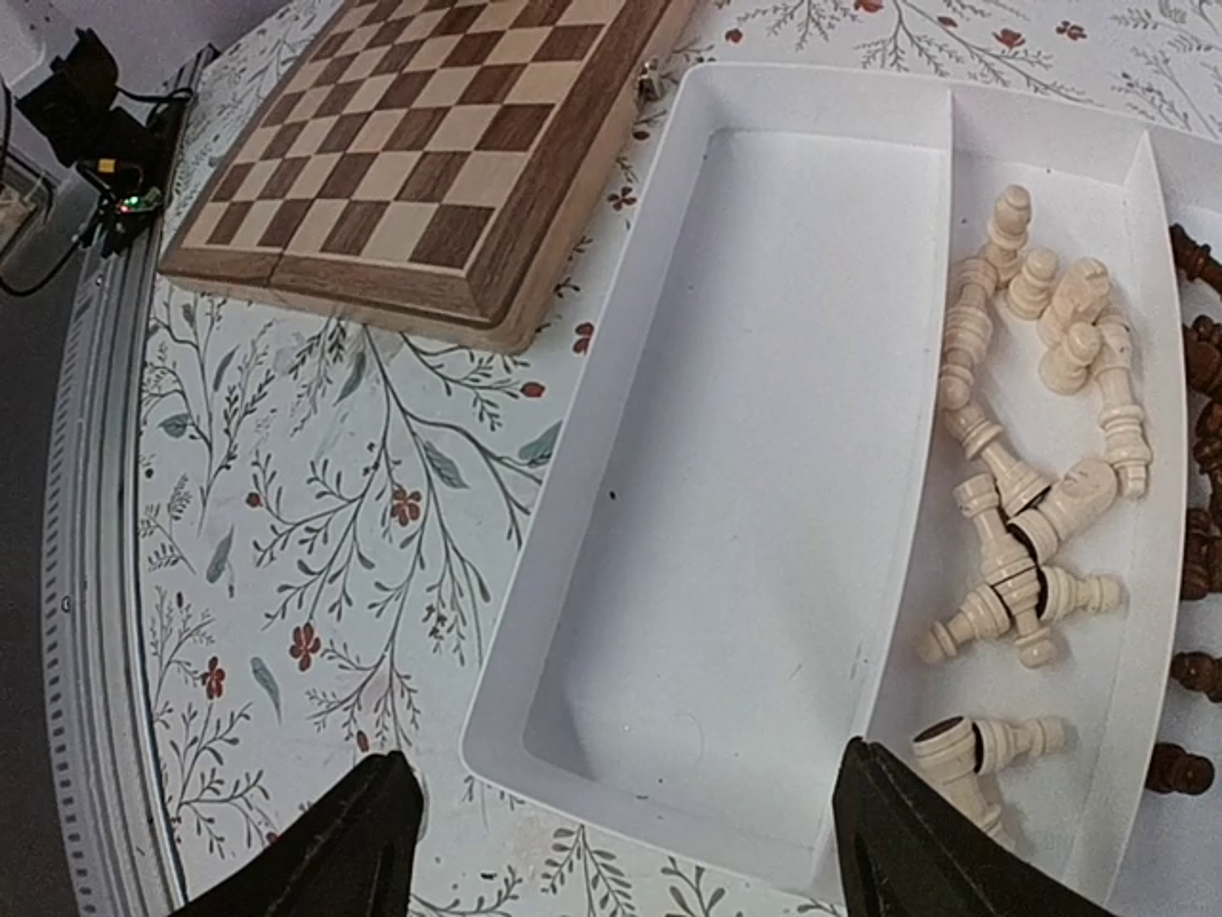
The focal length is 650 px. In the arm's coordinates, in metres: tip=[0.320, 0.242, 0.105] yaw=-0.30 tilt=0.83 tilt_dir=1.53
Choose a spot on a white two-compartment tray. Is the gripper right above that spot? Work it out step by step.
White two-compartment tray: at (718, 606)
Going straight down, the gripper lands at: (714, 736)
Gap right in the image ≈ 0.003 m
Gap up in the image ≈ 0.040 m
Image right, in the arm's axes = (cos(yaw), sin(yaw)) = (cos(-0.30), sin(-0.30)) = (0.955, -0.296)
Image up, in the arm's axes = (-sin(yaw), cos(yaw)) = (0.296, 0.955)
Move = gap right × image right + gap up × image up = 0.003 × (0.955, -0.296) + 0.040 × (0.296, 0.955) = (0.015, 0.037) m
Target = tip + move = (0.320, 0.242) + (0.015, 0.037) = (0.335, 0.279) m
Length of the move = √(0.015² + 0.037²) = 0.040 m
Lined up (within 0.02 m)? 0.040 ≥ 0.02, so no
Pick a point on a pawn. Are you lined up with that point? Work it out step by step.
Pawn: at (1066, 363)
Going straight down, the gripper lands at: (714, 736)
Gap right in the image ≈ 0.127 m
Gap up in the image ≈ 0.101 m
Image right, in the arm's axes = (cos(yaw), sin(yaw)) = (cos(-0.30), sin(-0.30)) = (0.955, -0.296)
Image up, in the arm's axes = (-sin(yaw), cos(yaw)) = (0.296, 0.955)
Move = gap right × image right + gap up × image up = 0.127 × (0.955, -0.296) + 0.101 × (0.296, 0.955) = (0.151, 0.059) m
Target = tip + move = (0.320, 0.242) + (0.151, 0.059) = (0.471, 0.301) m
Length of the move = √(0.151² + 0.059²) = 0.162 m
Lined up (within 0.02 m)? 0.162 ≥ 0.02, so no
